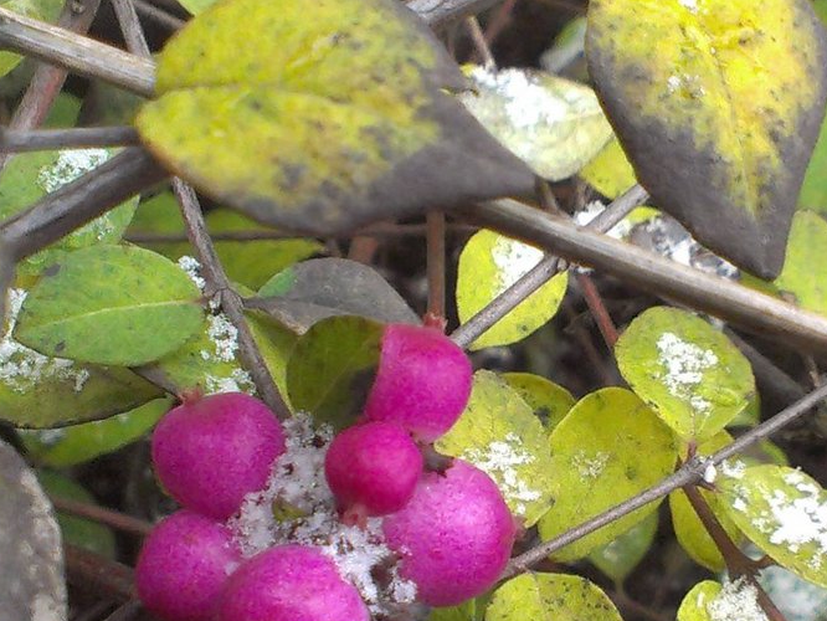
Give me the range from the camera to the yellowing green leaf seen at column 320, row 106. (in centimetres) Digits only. 11.8
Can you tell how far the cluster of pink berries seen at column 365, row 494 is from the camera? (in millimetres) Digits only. 137
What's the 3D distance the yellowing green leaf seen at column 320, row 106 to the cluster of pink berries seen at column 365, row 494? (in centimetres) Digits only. 3.3
